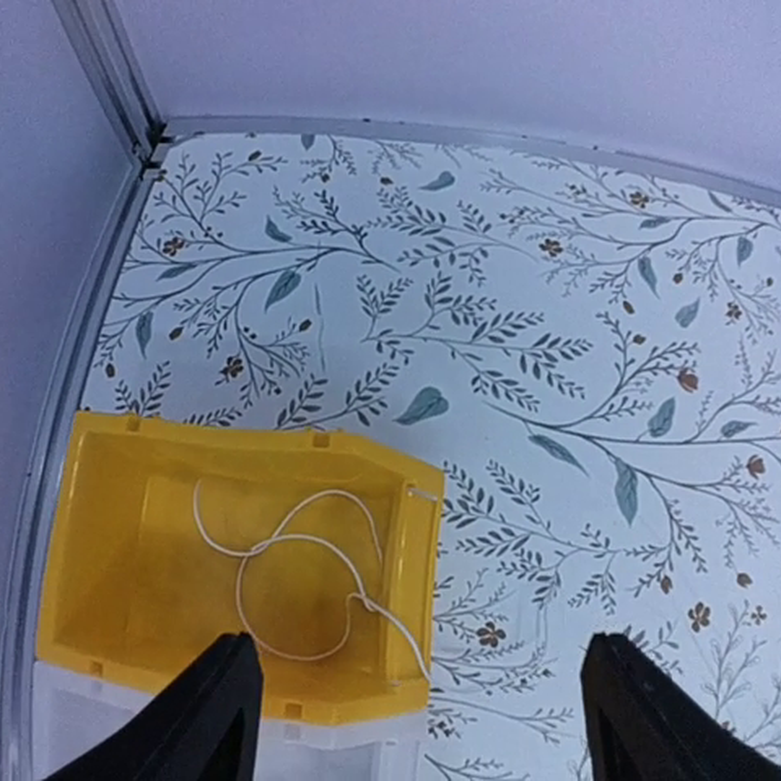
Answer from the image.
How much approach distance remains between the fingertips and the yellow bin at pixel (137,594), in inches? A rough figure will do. 5 in
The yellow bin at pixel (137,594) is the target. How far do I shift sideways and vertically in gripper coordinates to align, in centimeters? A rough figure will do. left by 16 cm / down by 14 cm
